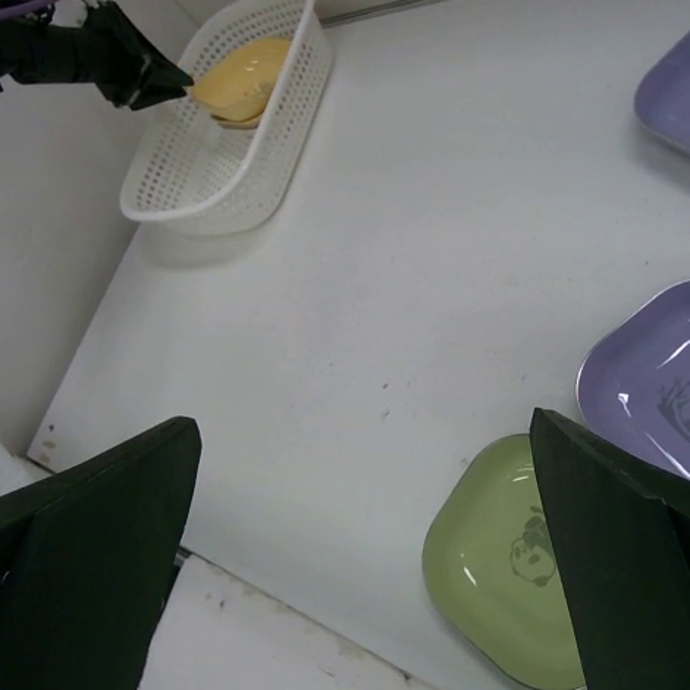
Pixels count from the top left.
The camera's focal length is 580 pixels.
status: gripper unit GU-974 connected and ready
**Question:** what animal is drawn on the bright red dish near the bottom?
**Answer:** the dish near the bottom is actually green, not red, and it has a panda on it.

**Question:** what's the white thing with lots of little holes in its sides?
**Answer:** it's a white plastic basket.

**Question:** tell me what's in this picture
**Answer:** a white table with a green dish and purple dishes on the right, a white basket holding yellow dishes at the top left, and dark gripper parts at the edges.

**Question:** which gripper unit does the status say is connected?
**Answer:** the connected gripper unit is GU-974.

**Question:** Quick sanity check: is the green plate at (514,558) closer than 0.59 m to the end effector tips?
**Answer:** Yes.

